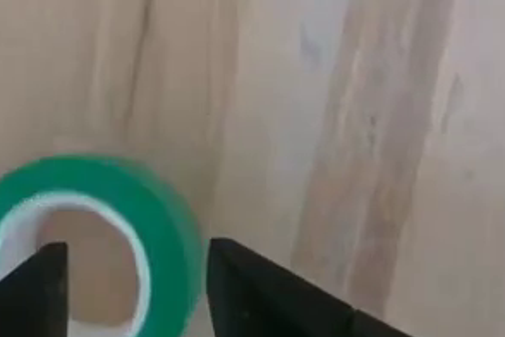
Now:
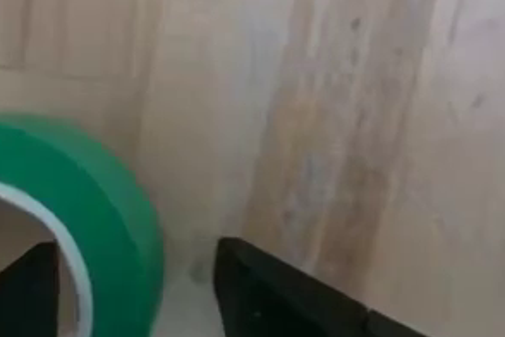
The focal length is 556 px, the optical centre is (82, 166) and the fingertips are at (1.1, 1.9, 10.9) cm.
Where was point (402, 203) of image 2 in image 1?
[412, 250]
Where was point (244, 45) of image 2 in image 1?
[292, 129]
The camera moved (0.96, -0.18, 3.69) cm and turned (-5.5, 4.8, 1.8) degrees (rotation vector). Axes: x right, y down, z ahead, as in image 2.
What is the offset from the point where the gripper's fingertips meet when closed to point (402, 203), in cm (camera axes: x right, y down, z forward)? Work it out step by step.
Same point in image 1: (412, 250)
Lens distortion: small
Corrected for the turn = (412, 250) rotated by (5.5, -4.8, -1.8) degrees = (351, 184)
Disparity in x = 351 - 402 = -51 px
Pixels from centre = 351 - 82 = 269 px
Depth = (focal length * move right - pixels from centre * move ahead) / disparity = (556 * 0.96 - 269 * 3.69) / (-51) = (533.76 - 992.61) / (-51) = -458.85 / (-51) = 9.0 cm
Right of the camera = (x - centre x) * depth / focal length = (402 - 82) * 9.0 / 556 = 5.2 cm
Down from the camera = (y - centre y) * depth / focal length = (203 - 166) * 9.0 / 556 = 0.6 cm
From the fingertips = (right, down, depth) - fingertips = (5.2, 0.6, 9.0) - (1.1, 1.9, 10.9) = (4.1, -1.3, -1.9) cm
Between the fingers? no
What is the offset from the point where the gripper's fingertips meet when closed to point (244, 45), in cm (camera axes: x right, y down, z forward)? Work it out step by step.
Same point in image 1: (292, 129)
Lens distortion: small
Corrected for the turn = (292, 129) rotated by (5.5, -4.8, -1.8) degrees = (240, 71)
Disparity in y = 71 - 45 = 26 px
Pixels from centre = 71 - 166 = -95 px
Depth = (focal length * move down - pixels from centre * move ahead) / disparity = (556 * (-0.18) - (-95) * 3.69) / 26 = (-100.08 - (-350.55)) / 26 = 250.47 / 26 = 9.6 cm
Right of the camera = (x - centre x) * depth / focal length = (244 - 82) * 9.6 / 556 = 2.8 cm
Down from the camera = (y - centre y) * depth / focal length = (45 - 166) * 9.6 / 556 = -2.1 cm
From the fingertips = (right, down, depth) - fingertips = (2.8, -2.1, 9.6) - (1.1, 1.9, 10.9) = (1.7, -4.0, -1.3) cm
Between the fingers? no
